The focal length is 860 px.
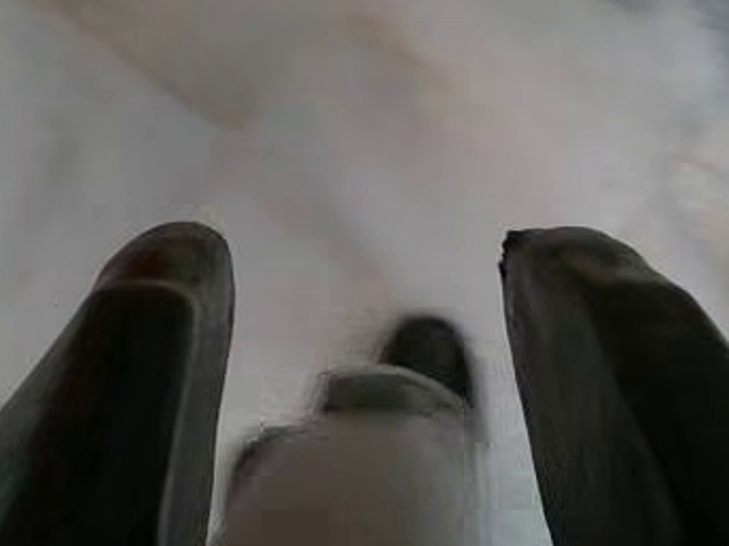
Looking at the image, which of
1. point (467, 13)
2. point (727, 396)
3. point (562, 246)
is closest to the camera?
point (727, 396)

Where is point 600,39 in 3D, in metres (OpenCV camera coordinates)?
(0.173, -0.173, 0.623)

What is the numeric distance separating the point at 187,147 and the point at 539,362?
0.581 metres

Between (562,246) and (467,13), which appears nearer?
(562,246)

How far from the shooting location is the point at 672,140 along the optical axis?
62.6cm

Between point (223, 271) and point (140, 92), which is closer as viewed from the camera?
point (223, 271)

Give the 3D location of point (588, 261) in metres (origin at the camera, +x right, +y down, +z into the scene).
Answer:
(0.022, -0.001, 0.086)

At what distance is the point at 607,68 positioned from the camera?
0.624m

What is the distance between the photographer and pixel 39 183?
0.654 meters

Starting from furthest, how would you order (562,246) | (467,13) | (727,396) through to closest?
(467,13), (562,246), (727,396)

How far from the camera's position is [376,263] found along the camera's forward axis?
0.640 meters

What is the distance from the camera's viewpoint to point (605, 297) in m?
0.078

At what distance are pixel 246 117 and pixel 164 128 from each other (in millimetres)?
65

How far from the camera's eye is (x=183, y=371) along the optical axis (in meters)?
0.068

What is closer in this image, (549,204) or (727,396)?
(727,396)

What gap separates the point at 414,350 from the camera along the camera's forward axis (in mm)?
635

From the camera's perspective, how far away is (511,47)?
0.625 metres

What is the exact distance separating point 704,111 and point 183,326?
0.622 meters

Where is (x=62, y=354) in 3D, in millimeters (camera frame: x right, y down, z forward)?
(-24, 6, 69)

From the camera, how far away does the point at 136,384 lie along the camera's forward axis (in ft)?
0.214

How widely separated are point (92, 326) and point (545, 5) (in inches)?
23.96

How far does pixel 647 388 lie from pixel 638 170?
595mm

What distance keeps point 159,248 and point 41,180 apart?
61.6 cm
